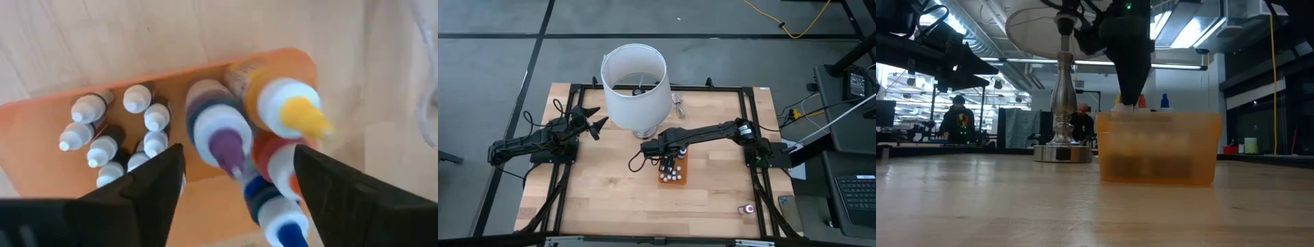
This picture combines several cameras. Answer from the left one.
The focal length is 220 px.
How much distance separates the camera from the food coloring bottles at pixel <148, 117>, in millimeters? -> 150 millimeters
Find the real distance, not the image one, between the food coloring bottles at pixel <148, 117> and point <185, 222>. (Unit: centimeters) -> 14.0 centimeters
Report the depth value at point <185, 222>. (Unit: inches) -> 9.3 inches
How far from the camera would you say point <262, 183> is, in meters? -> 0.147 meters
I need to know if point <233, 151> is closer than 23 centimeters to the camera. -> yes
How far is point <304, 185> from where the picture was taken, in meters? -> 0.096 meters
